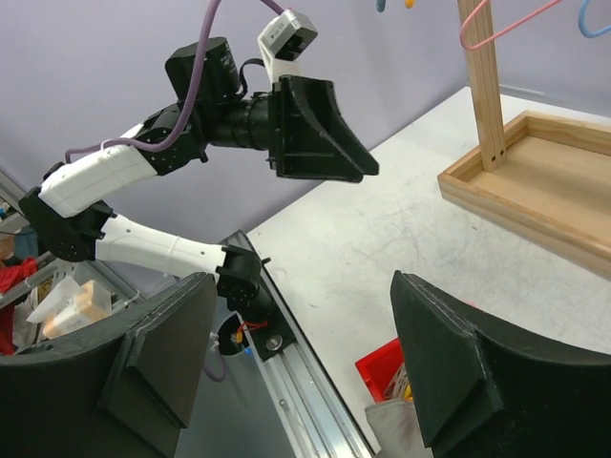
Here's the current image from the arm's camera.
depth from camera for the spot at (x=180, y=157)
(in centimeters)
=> 43.2 cm
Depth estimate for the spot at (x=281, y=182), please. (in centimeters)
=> 92.6 cm
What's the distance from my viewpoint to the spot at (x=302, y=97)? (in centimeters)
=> 37.0 cm
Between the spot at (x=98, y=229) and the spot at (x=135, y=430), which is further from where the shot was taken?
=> The spot at (x=98, y=229)
